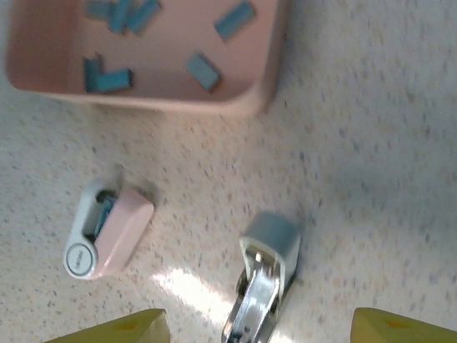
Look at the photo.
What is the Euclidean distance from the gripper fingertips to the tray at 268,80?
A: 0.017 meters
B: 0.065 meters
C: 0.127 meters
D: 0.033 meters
C
